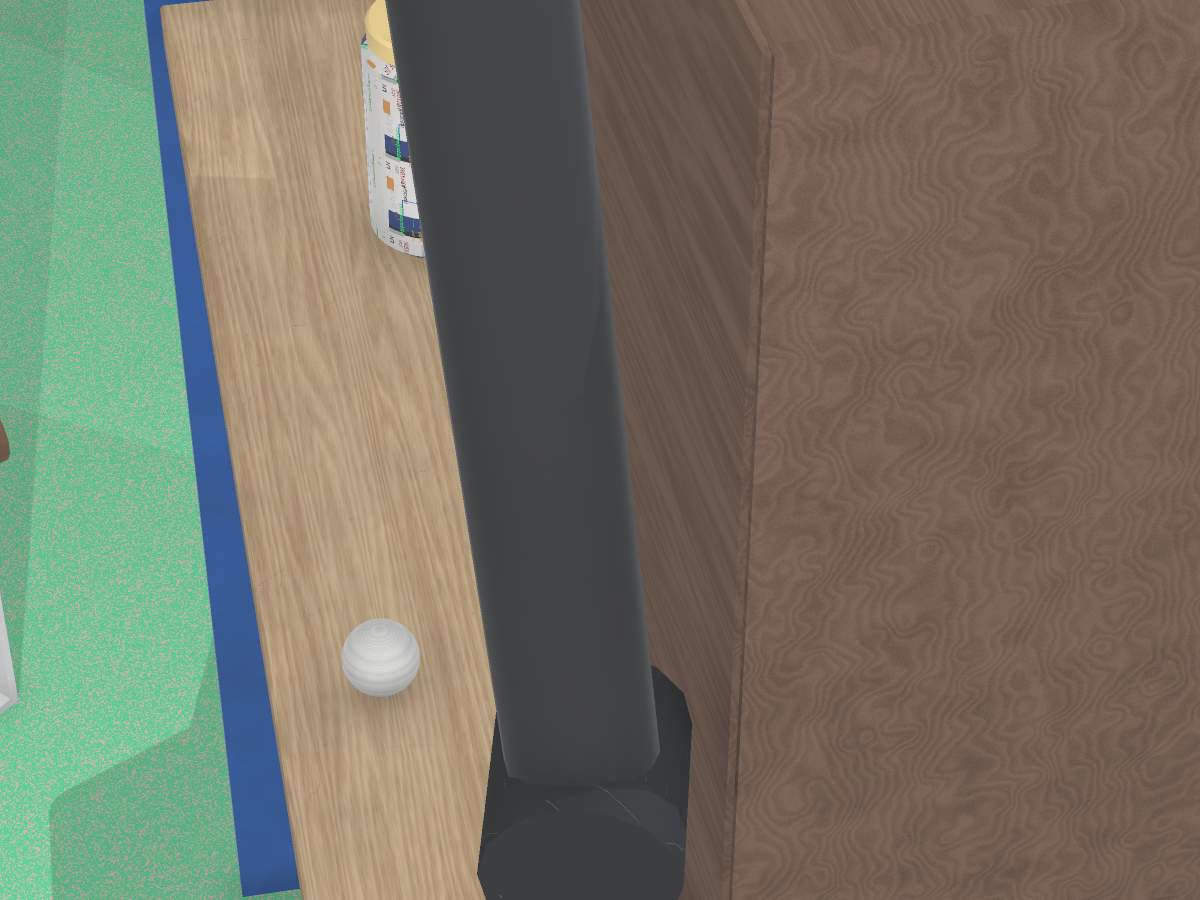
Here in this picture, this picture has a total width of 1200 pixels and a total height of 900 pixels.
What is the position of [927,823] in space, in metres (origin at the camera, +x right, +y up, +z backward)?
(0.145, -0.165, -1.357)

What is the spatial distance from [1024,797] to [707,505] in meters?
0.219

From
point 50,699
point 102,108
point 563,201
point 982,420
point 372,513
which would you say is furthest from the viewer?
point 102,108

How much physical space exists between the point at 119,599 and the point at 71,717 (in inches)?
6.18

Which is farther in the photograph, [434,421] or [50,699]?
[50,699]

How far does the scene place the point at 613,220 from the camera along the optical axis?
1359mm

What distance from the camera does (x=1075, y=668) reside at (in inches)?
51.71

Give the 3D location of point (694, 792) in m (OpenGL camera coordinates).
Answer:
(0.043, -0.155, -1.384)

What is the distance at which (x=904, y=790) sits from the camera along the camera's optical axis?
4.392 ft

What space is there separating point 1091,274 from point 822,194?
12.4cm

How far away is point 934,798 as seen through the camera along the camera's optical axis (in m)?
1.347

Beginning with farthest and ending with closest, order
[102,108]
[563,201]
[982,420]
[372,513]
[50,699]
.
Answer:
[102,108] → [50,699] → [372,513] → [982,420] → [563,201]

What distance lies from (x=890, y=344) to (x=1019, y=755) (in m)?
0.260

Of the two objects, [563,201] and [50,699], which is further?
[50,699]

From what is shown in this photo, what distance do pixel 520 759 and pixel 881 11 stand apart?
340 millimetres

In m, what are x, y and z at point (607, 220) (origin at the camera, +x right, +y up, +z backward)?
(0.003, 0.103, -1.372)

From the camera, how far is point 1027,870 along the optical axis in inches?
55.01

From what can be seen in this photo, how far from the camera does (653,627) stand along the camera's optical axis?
1.417 meters

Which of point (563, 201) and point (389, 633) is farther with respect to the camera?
point (389, 633)

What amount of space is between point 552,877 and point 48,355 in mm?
2044

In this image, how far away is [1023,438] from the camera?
121.5 centimetres

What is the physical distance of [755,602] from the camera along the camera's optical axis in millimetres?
1238

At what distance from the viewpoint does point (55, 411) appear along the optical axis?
312.4 cm
